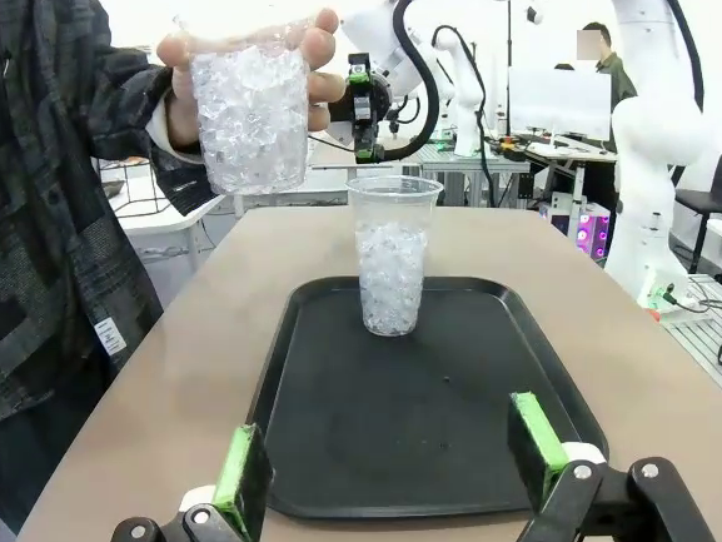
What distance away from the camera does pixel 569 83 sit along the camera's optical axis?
2.14m

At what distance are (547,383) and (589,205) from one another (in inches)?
101.84

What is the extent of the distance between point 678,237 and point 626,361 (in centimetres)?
325.0

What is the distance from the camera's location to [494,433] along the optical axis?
32.4 cm

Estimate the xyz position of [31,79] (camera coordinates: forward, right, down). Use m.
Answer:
(0.338, -0.329, -0.193)

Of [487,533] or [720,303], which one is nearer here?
[487,533]

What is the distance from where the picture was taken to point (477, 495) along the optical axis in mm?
271

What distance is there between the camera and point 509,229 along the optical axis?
76.1 cm

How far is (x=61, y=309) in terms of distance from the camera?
1.311ft

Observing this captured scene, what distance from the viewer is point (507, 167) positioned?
232.3 cm

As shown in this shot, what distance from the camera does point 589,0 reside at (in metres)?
2.90

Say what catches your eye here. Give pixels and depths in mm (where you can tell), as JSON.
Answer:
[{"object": "held cup", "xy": [250, 112]}, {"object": "tray cup", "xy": [393, 260], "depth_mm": 413}]

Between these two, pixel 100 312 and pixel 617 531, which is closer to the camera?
pixel 617 531

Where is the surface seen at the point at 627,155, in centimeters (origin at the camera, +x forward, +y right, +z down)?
(71.6, 48.9, -21.5)

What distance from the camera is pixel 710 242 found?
104.86 inches

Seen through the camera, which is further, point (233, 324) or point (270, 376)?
point (233, 324)

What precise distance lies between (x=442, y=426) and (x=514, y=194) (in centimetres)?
253.1

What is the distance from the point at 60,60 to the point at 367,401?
0.47m
